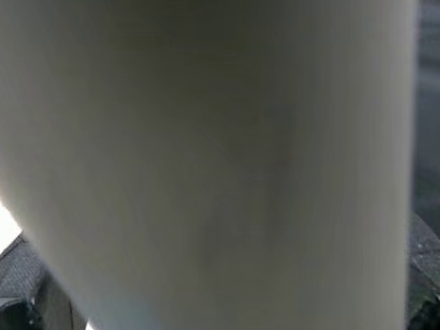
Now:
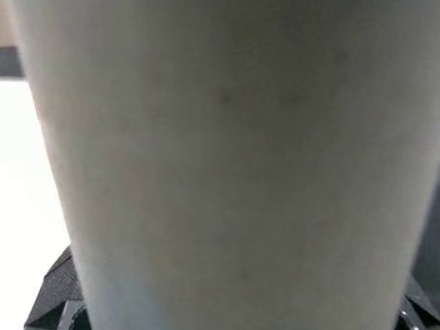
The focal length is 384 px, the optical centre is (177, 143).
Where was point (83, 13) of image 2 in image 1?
out of view
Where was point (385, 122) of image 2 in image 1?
out of view
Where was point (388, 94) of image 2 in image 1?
out of view
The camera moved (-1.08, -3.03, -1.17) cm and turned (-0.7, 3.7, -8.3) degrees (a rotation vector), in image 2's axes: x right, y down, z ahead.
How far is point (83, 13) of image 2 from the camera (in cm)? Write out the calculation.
In image 1: out of view, so can't triangulate
Depth: about 4.5 cm
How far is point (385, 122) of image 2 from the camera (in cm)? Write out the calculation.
In image 1: out of view, so can't triangulate
Depth: about 4.7 cm
